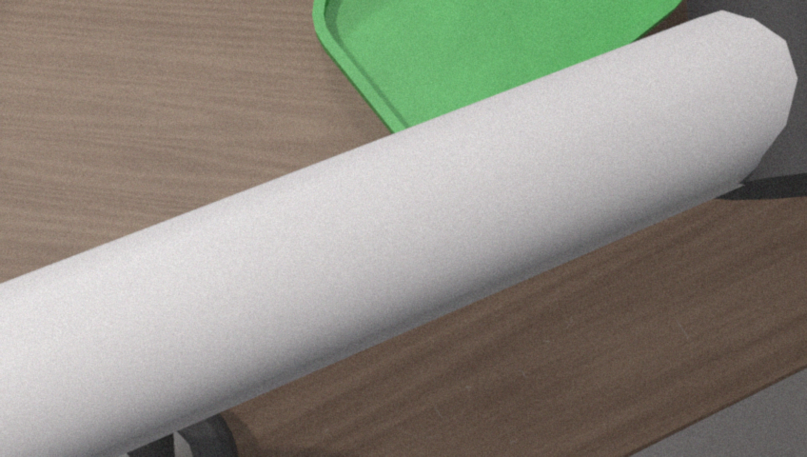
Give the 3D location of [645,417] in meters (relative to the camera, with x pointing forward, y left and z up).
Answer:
(0.811, -0.114, -0.089)

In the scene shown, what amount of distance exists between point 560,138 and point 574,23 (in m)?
0.41

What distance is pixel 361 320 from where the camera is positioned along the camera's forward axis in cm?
40.7

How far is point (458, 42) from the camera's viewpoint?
825mm

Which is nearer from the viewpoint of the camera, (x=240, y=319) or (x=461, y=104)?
(x=240, y=319)

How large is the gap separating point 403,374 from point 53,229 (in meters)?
0.18

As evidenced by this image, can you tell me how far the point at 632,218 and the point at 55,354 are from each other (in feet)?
0.50

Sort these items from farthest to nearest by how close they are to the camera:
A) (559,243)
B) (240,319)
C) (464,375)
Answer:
(464,375) > (559,243) > (240,319)

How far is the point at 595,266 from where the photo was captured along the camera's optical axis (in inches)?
32.23

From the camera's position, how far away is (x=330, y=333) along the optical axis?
0.40 m

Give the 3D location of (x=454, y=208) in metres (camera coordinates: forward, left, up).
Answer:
(0.412, -0.012, 0.005)

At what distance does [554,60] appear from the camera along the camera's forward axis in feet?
2.70

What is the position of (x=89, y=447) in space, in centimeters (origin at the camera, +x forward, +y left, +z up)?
(38.3, 7.0, -4.9)

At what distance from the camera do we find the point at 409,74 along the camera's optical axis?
82.3cm

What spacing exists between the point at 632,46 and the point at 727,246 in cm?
38.2

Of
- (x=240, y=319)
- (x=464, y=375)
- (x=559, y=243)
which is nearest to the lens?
(x=240, y=319)

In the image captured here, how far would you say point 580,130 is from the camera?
428 mm

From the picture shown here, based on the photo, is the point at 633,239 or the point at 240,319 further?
the point at 633,239

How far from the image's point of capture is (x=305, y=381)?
2.667 feet

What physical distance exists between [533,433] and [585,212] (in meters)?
0.40

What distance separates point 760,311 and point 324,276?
0.46 metres

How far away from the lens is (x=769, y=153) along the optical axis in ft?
1.49
